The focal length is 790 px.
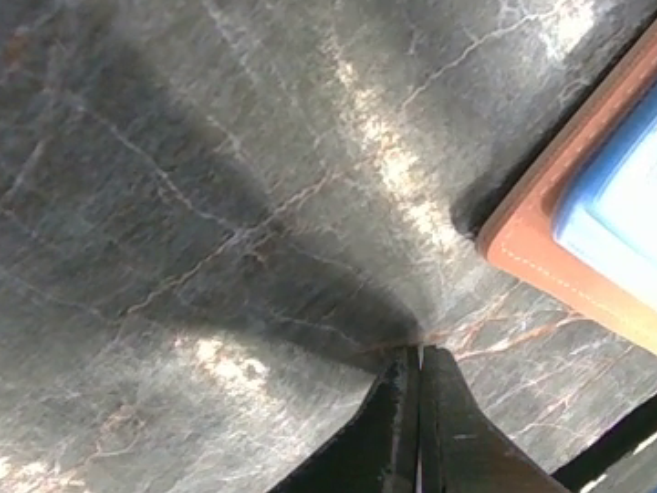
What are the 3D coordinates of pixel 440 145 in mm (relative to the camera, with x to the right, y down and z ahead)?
(17, -15, 116)

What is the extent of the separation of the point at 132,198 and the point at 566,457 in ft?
0.57

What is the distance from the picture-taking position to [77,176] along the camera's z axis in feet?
0.30

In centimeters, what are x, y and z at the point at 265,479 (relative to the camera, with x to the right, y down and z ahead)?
(-1.2, 4.5, 15.4)

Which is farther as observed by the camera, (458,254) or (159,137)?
(458,254)

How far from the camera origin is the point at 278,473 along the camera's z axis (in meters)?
0.15

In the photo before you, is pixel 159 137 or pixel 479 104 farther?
pixel 479 104

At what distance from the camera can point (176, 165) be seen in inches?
3.84

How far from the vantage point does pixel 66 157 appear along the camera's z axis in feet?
0.30

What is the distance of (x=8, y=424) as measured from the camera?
11.3 centimetres

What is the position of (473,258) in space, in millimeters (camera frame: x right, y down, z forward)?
(26, 2, 139)

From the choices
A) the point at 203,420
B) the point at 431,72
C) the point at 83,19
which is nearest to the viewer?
the point at 83,19

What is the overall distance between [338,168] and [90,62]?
37mm

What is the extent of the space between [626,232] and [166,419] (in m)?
0.09

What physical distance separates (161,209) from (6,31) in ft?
0.09

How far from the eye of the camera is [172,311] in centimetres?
11.3

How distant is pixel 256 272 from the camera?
11.6cm

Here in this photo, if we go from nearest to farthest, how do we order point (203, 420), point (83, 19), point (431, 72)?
point (83, 19)
point (431, 72)
point (203, 420)

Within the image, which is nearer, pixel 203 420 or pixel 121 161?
pixel 121 161

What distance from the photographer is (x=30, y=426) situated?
0.12m

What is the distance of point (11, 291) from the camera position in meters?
0.10

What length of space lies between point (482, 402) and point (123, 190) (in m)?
0.11

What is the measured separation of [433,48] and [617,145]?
0.04 metres
